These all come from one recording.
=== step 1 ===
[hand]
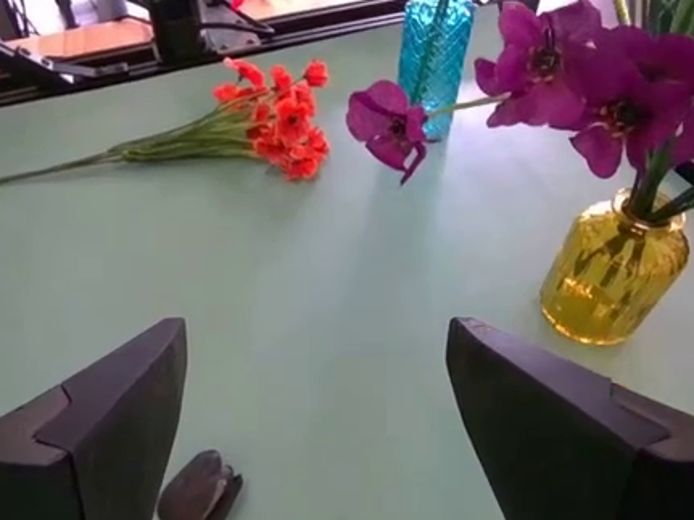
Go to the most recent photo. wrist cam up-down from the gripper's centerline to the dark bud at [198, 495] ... 5.8 in down.
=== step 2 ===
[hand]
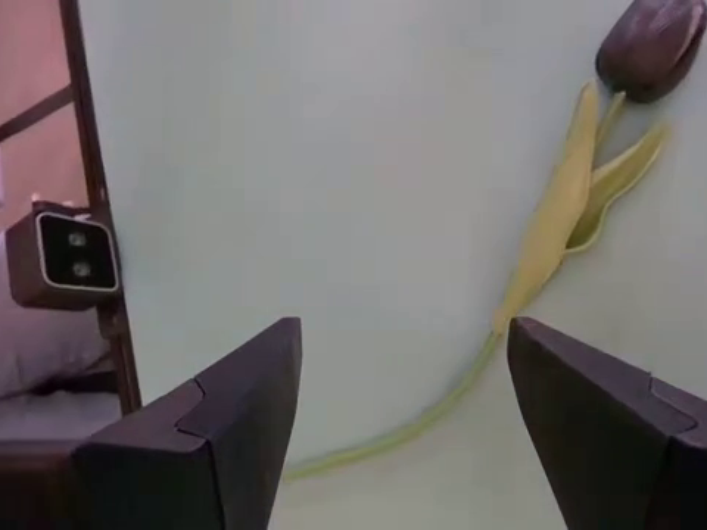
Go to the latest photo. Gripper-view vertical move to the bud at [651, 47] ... Up.
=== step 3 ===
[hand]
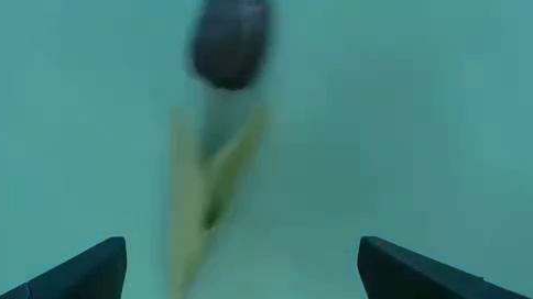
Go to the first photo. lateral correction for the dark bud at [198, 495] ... Left.
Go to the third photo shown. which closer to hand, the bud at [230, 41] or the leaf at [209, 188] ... The leaf.
